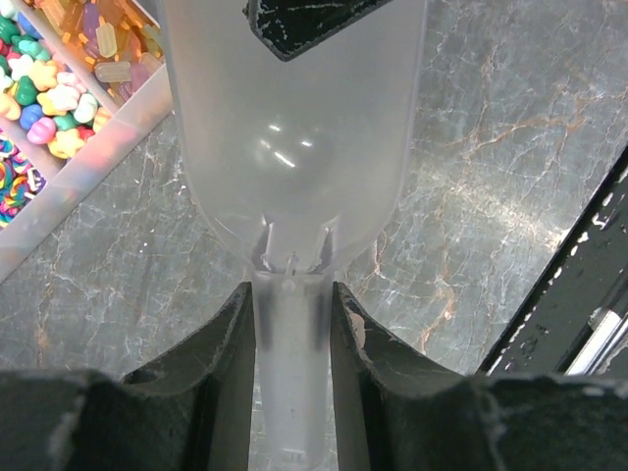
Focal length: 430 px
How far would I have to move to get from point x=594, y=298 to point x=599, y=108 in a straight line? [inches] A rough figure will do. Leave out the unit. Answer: 6
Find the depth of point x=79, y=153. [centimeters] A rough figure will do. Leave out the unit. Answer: 31
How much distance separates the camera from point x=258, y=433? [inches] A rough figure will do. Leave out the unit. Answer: 14
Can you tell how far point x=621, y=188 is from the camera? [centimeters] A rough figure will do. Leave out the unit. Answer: 33
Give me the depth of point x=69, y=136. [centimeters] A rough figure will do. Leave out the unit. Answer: 34
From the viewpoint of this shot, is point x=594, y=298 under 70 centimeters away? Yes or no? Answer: Yes
